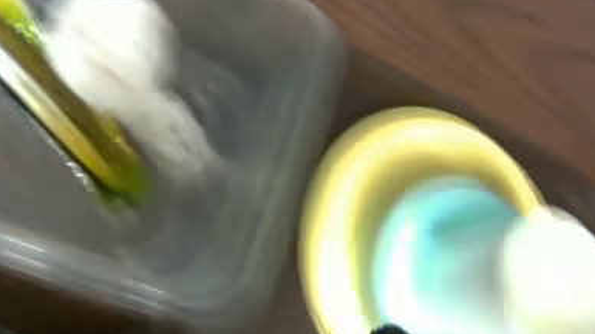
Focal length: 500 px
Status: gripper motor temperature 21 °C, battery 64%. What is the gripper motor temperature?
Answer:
21 °C
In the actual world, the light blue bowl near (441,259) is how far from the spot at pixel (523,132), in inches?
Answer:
roughly 6.0 inches
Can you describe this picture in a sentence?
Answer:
A blurry close-up shows a greyish see-through tub with white and yellow-green things in it, next to a round yellow dish with something light blue and white on it.
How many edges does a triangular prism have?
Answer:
A triangular prism has nine edges.
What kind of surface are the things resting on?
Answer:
A brown, wood-like surface
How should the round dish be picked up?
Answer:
Grip it by a clear part of its rim and keep it level so that nothing on it slides off.
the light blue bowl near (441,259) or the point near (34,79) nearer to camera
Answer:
the point near (34,79)
